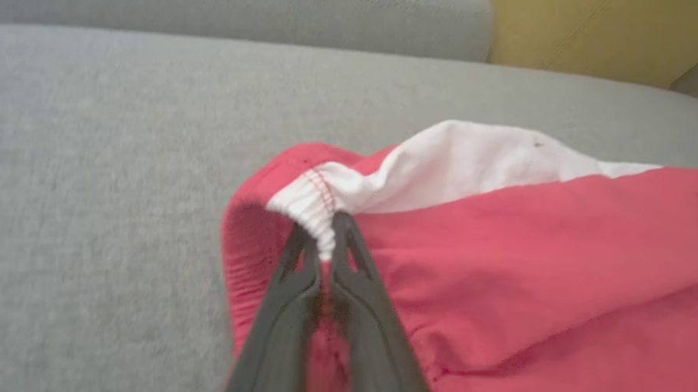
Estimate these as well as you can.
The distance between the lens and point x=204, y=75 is 18.7 centimeters.
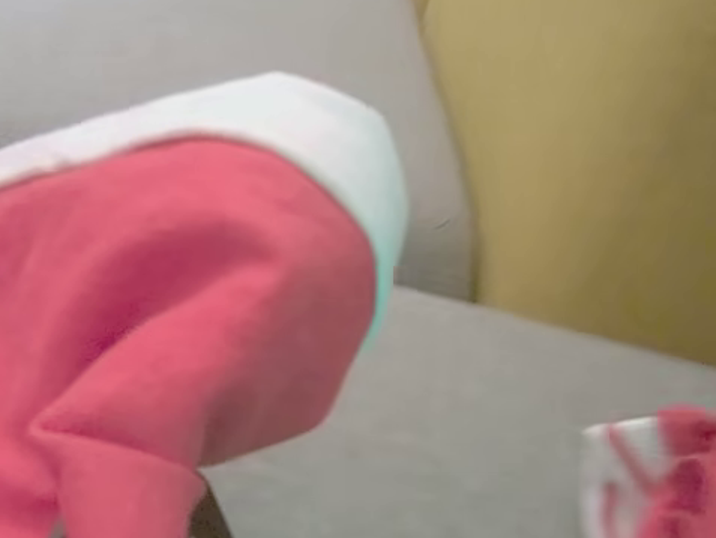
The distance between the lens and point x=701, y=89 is 46.0 centimeters.
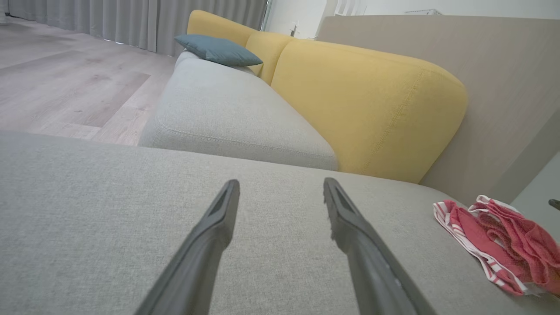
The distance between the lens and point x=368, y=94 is 67.3 centimeters.
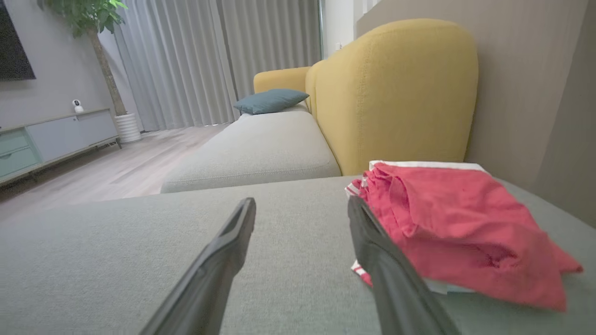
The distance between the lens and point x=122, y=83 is 327.2 centimeters.
